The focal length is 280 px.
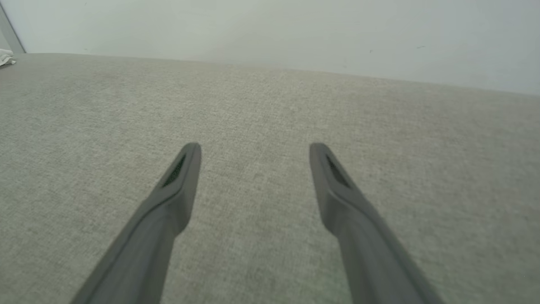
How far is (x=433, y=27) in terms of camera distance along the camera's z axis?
0.401m

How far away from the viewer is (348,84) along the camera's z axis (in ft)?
0.890

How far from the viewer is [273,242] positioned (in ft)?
0.403

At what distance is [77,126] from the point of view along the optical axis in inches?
7.89

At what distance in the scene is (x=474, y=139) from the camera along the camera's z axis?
18.3 cm

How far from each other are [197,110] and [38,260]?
0.457 feet

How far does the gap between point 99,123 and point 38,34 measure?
0.758 meters

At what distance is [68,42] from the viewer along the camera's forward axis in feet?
2.152

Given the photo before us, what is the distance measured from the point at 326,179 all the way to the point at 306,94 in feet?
0.546

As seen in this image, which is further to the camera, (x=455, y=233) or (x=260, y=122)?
(x=260, y=122)

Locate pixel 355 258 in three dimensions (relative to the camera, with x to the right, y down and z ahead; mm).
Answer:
(22, 27, 72)

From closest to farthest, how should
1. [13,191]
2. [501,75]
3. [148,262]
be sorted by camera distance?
[148,262], [13,191], [501,75]

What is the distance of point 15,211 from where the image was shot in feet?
0.449

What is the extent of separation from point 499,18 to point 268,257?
1.528ft

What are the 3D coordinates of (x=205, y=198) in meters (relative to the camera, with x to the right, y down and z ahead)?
(-0.034, 0.024, 0.142)

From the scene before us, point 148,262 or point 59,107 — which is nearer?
point 148,262

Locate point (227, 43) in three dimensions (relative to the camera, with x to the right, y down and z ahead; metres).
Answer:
(-0.084, -0.213, 0.518)

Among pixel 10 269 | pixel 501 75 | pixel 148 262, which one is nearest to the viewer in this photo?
pixel 148 262

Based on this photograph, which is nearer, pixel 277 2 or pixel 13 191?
pixel 13 191

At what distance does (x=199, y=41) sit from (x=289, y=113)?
0.410 m

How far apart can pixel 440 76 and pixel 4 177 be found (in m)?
0.541

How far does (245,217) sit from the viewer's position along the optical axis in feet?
0.437

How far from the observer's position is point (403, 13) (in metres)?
0.402
